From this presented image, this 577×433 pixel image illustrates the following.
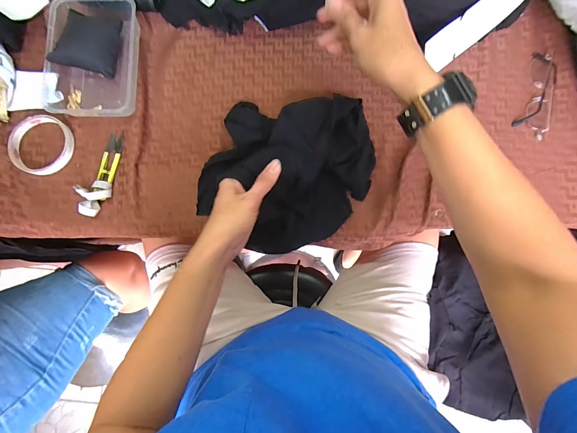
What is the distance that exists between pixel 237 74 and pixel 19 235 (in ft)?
1.296

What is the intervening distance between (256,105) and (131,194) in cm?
22.4

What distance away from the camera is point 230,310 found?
0.498m

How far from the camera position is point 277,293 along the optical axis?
2.052 feet

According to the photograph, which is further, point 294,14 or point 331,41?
point 294,14

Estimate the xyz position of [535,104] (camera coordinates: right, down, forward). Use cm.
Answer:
(37.6, -17.0, 44.8)

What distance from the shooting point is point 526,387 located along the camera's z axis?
22.2 centimetres

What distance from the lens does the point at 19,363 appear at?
1.616ft

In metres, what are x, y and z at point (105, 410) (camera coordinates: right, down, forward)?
(-0.188, 0.199, 0.303)

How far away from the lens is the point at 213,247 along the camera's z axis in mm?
323

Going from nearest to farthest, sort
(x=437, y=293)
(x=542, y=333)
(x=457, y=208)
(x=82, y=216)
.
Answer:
(x=542, y=333)
(x=457, y=208)
(x=82, y=216)
(x=437, y=293)

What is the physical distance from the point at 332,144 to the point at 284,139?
75 millimetres

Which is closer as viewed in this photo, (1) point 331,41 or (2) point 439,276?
(1) point 331,41

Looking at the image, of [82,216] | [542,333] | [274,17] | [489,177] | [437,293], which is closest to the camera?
[542,333]

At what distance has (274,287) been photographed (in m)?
0.634

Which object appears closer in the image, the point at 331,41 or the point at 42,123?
the point at 331,41

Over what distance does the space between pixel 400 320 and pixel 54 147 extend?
600mm

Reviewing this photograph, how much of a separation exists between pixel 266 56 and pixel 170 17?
0.517 ft

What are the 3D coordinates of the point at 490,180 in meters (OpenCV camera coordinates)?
(0.172, -0.030, 0.251)

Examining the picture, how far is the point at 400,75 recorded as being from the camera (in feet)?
0.905

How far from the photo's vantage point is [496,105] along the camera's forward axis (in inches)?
17.81

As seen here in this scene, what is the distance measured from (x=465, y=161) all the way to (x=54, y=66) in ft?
1.775

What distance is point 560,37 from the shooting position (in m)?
0.464
